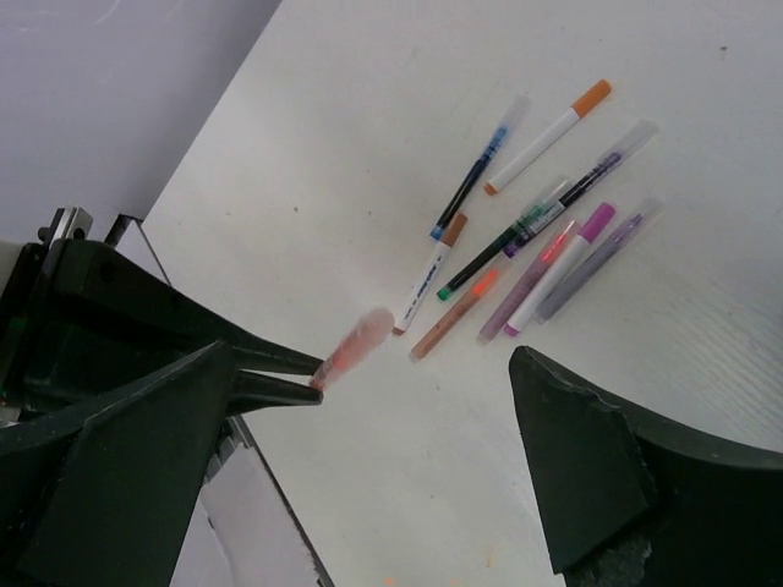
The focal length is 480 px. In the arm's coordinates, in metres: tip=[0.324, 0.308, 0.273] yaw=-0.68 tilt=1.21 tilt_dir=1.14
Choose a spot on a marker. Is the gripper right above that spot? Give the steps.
Marker: pixel (593, 97)
Spot straight below the gripper: (566, 395)
Gap right in the image ≈ 0.043 m
Gap up in the image ≈ 0.228 m
Image right, in the arm's axes = (cos(yaw), sin(yaw)) = (cos(-0.68), sin(-0.68)) = (0.778, -0.629)
Image up, in the arm's axes = (-sin(yaw), cos(yaw)) = (0.629, 0.778)
Move = gap right × image right + gap up × image up = 0.043 × (0.778, -0.629) + 0.228 × (0.629, 0.778) = (0.177, 0.150) m
Target = tip + move = (0.324, 0.308) + (0.177, 0.150) = (0.501, 0.458) m
Length of the move = √(0.177² + 0.150²) = 0.232 m
Lined up (within 0.02 m)? 0.232 ≥ 0.02, so no
